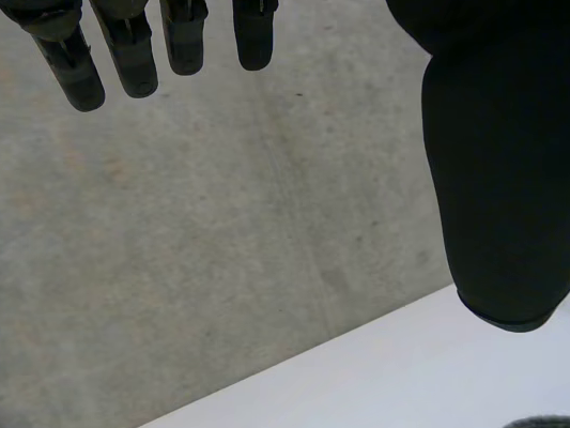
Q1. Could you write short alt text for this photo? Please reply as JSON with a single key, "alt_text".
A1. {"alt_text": "Black robotic fingers seen above a mottled grey surface, with a plain white area along the bottom right."}

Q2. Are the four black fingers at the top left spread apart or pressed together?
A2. They are spread apart, with visible gaps between them.

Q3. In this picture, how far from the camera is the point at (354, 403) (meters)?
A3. 0.578 m.

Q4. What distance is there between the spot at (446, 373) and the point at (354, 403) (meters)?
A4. 0.131 m.

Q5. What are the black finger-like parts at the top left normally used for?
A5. They are normally used for gripping and handling objects.

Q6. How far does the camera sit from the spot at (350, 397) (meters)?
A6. 0.594 m.

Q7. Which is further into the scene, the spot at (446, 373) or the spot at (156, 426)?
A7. The spot at (156, 426).

